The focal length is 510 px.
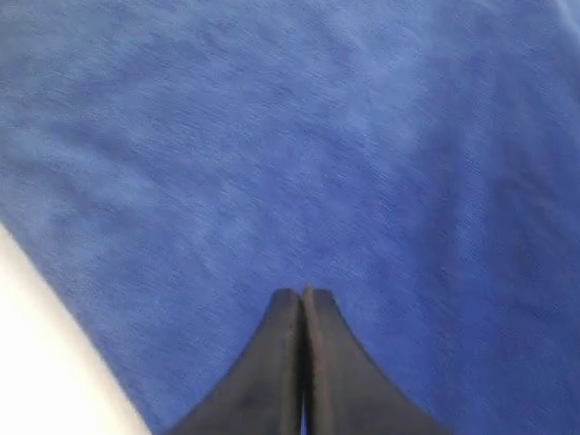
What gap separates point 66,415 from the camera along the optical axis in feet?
0.602

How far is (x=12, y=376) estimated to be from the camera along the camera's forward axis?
0.615 feet

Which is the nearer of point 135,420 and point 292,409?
point 292,409

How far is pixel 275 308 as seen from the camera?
10.5cm

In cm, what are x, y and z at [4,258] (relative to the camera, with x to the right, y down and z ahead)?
(-10.9, 1.5, 20.1)

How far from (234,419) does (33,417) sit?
0.145 metres

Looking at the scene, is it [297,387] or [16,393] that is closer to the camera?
[297,387]

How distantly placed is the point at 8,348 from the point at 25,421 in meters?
0.026

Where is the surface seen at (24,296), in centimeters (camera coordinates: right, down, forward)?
(-9.9, 2.9, 19.7)

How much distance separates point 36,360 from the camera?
19.0 centimetres

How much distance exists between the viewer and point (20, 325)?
0.193m

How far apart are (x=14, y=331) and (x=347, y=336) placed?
149 millimetres

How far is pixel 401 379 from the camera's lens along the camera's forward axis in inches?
7.52

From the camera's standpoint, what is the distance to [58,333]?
193 millimetres

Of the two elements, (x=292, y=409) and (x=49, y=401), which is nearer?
(x=292, y=409)

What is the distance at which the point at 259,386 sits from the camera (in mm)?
79

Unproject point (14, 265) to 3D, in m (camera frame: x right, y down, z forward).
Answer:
(-0.105, 0.018, 0.200)

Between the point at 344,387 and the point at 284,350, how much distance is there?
1.4 centimetres

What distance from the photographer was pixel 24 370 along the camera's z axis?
0.188m

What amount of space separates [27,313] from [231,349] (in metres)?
0.077
